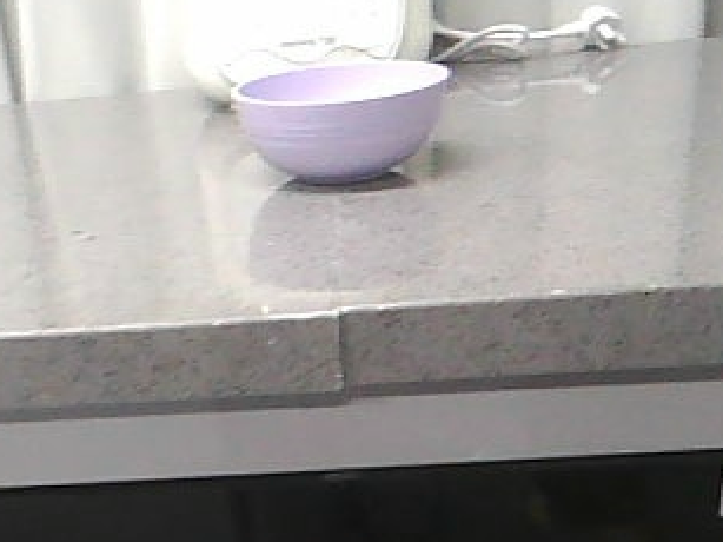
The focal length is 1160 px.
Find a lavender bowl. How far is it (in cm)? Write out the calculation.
Location: (326, 121)
Edge pixels: (241, 122), (434, 122)
Apparent span = 434 - 241 = 193 px
True span ≈ 11.7 cm
Depth = focal length · true span / apparent span = 1160 · 11.7 / 193 = 70.3 cm
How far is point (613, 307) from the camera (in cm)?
51.6
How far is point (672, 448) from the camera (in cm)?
55.6
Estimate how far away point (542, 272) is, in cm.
54.5
